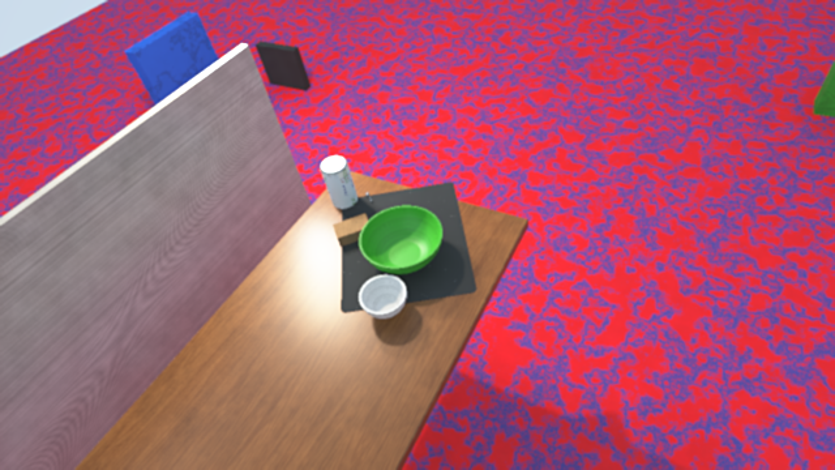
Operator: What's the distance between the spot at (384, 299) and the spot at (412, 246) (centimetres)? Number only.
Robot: 15.5
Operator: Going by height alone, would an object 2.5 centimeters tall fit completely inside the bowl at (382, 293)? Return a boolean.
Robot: true
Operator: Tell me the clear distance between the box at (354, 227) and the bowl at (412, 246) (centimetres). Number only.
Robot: 2.2
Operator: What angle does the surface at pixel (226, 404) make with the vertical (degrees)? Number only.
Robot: 90
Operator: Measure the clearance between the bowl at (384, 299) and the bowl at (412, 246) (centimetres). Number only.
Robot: 1.0
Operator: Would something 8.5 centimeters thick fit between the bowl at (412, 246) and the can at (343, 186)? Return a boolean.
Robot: true
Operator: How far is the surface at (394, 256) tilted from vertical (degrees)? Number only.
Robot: 88
